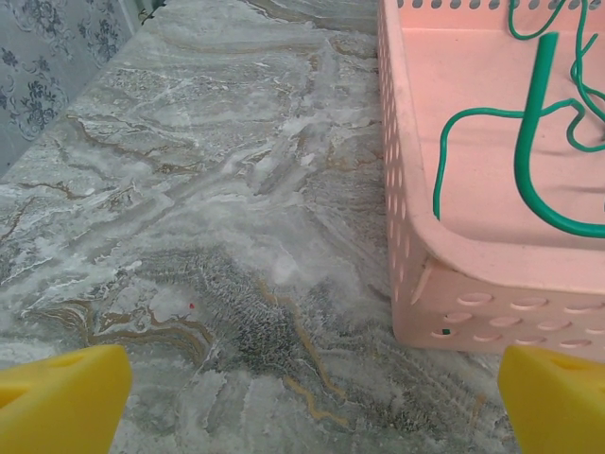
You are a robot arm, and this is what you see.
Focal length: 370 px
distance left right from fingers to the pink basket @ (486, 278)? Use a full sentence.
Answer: The side-to-side move that centers the gripper on the pink basket @ (486, 278) is 1.4 inches to the right.
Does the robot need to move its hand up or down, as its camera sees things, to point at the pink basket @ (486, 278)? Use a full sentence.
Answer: In image space, the end effector points at the pink basket @ (486, 278) after moving up.
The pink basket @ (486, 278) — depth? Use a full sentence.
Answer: The camera depth at the pink basket @ (486, 278) is 3.0 inches.
